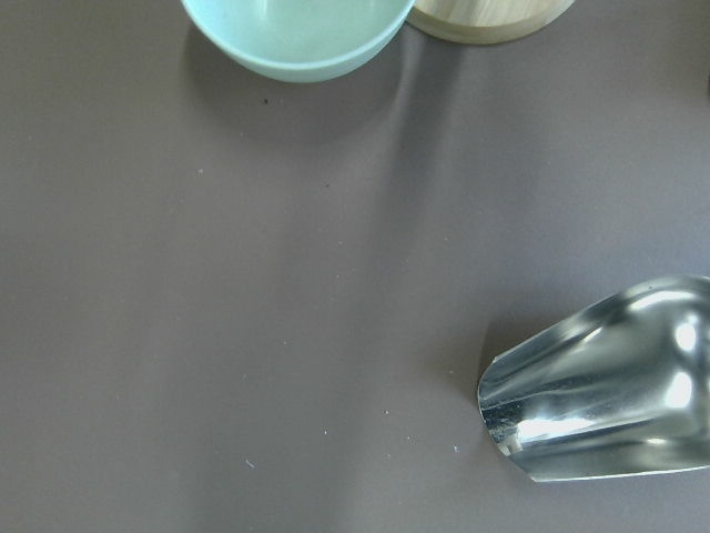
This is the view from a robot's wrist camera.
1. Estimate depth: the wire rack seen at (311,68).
Not visible.
